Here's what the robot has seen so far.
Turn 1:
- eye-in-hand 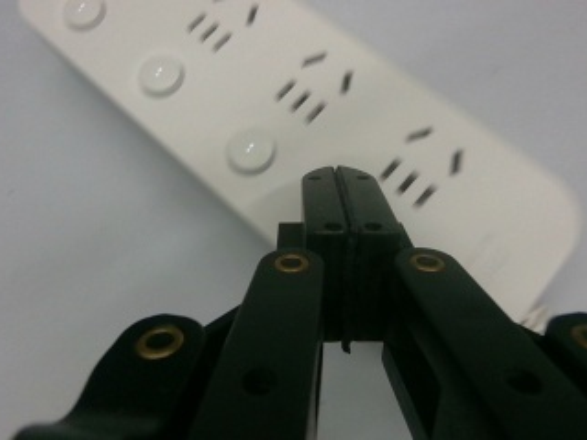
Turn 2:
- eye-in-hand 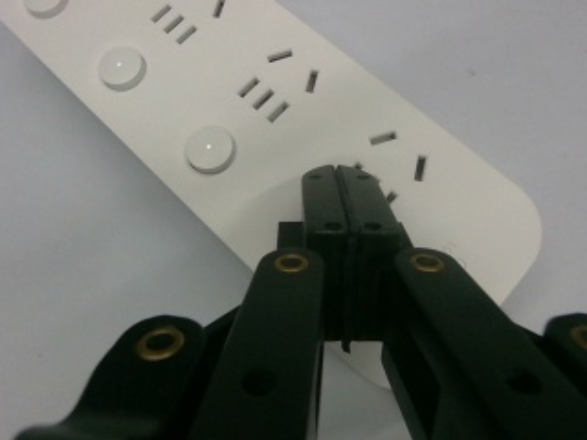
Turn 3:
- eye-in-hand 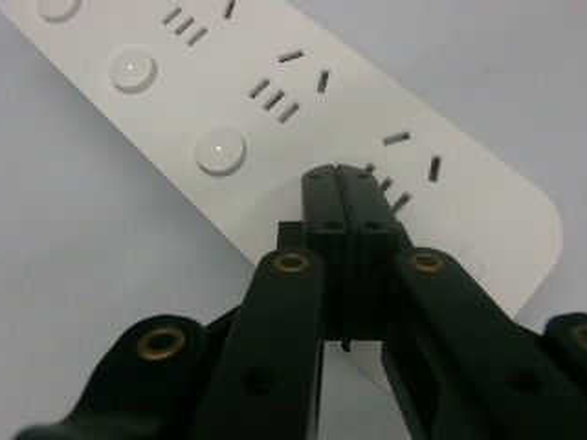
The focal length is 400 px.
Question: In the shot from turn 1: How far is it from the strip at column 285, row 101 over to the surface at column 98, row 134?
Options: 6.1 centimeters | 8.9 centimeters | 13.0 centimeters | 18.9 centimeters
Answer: 8.9 centimeters

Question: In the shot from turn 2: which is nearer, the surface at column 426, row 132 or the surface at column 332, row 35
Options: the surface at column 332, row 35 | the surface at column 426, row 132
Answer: the surface at column 426, row 132

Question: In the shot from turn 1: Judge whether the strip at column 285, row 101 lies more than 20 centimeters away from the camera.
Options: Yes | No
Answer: No

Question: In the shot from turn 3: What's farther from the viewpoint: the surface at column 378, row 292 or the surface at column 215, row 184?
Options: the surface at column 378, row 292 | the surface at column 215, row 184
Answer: the surface at column 215, row 184

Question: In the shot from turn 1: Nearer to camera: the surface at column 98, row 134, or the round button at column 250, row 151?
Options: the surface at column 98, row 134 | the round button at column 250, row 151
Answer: the round button at column 250, row 151

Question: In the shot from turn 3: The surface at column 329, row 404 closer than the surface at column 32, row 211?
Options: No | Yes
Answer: Yes

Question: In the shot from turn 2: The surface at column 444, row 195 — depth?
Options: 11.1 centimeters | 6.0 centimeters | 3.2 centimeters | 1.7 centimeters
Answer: 11.1 centimeters

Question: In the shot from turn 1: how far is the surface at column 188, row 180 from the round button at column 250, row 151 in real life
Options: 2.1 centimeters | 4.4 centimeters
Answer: 4.4 centimeters

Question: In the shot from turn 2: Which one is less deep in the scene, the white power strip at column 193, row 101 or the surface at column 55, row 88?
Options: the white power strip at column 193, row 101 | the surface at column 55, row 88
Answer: the white power strip at column 193, row 101

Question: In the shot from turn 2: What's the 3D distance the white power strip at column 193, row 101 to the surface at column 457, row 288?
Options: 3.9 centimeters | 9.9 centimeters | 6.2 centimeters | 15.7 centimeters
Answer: 9.9 centimeters

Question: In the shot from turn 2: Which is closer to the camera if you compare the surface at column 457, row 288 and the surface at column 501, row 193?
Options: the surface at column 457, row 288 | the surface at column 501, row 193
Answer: the surface at column 457, row 288

